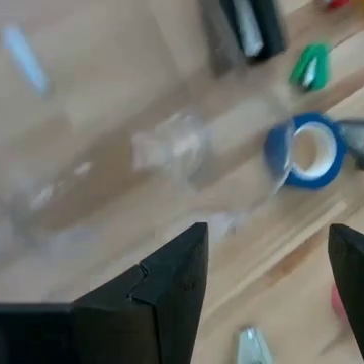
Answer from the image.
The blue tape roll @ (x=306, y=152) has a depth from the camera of 25.6cm.
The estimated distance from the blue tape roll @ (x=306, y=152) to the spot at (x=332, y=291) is 14.3cm.
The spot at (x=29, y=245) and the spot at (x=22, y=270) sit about 1.8cm from each other.
